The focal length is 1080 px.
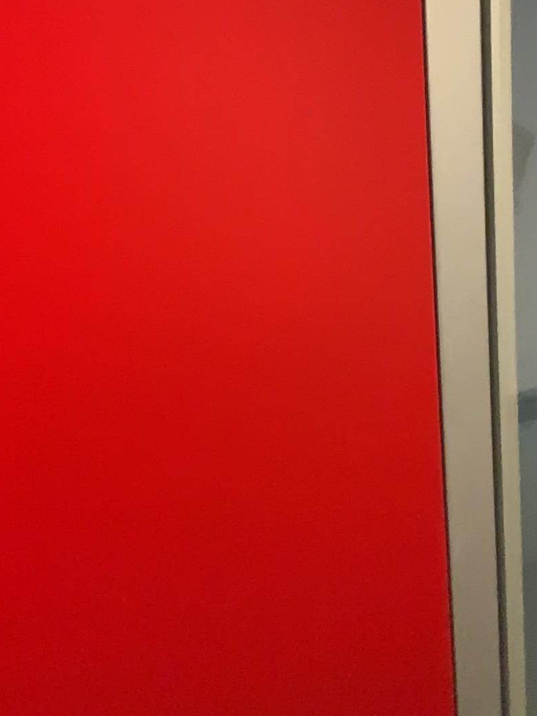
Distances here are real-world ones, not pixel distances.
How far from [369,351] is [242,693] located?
35 centimetres

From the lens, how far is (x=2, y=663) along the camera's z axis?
3.06 ft

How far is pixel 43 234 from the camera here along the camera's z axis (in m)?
0.81

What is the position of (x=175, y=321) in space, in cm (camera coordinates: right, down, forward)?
(-7, -3, 87)

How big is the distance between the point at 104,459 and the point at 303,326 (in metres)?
0.20

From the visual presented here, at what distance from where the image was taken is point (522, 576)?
85.6 inches

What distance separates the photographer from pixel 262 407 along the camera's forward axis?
925 mm

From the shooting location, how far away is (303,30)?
81 cm

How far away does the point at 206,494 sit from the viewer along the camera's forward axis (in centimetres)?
94

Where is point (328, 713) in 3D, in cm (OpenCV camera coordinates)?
(6, 34, 108)

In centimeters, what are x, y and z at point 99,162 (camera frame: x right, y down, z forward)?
(-13, -14, 80)

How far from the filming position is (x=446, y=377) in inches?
38.6

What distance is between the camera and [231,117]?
82cm

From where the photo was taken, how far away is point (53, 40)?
0.75 m

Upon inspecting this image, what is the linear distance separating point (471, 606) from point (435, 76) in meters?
0.52

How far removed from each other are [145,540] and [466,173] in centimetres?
41
